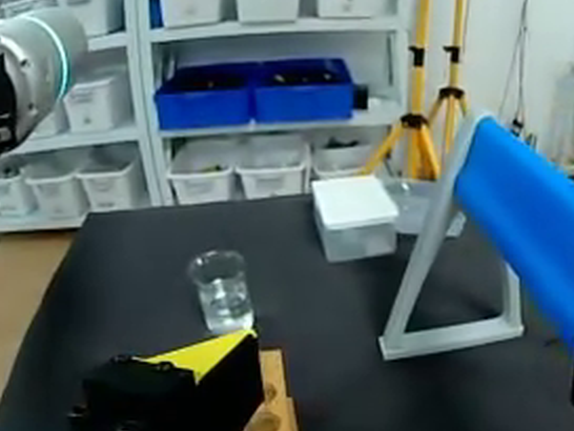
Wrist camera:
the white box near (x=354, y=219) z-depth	23.4in
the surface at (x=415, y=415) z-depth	15.2in
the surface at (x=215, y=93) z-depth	69.3in
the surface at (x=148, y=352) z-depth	19.6in
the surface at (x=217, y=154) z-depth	87.4in
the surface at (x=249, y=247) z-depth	26.6in
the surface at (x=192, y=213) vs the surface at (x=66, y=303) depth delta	7.7in
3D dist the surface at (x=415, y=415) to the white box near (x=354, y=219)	11.1in
